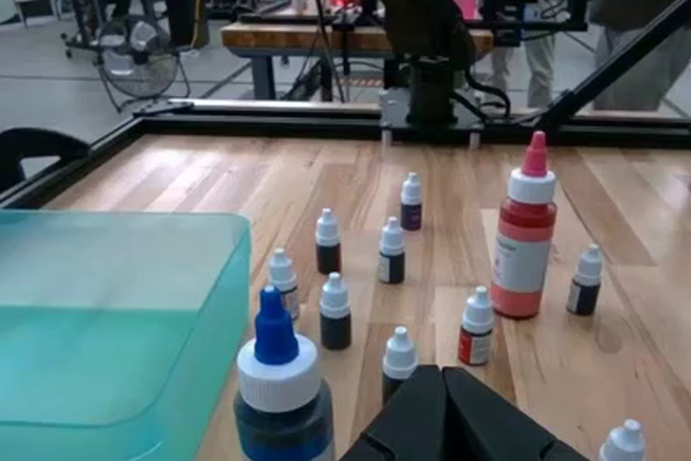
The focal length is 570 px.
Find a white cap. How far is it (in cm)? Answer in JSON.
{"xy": [625, 447], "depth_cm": 23.4}
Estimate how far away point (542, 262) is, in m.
0.37
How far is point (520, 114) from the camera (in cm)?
74.6
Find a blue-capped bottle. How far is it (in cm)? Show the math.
Position in the image: (281, 405)
Endpoints: (235, 399), (331, 391)
Apparent size = √((331 − 235)² + (399 − 391)²) = 96 px
Real size ≈ 3.2 cm
Distance from the camera = focal length × real size / apparent size = 570 × 3.2 / 96 = 19.0 cm
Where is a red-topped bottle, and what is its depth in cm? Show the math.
Position in the image: (527, 216)
Endpoints: (513, 316), (539, 132)
Apparent size = √((539 − 513)² + (316 − 132)²) = 186 px
Real size ≈ 11.9 cm
Distance from the camera = focal length × real size / apparent size = 570 × 11.9 / 186 = 36.5 cm
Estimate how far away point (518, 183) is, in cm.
34.0
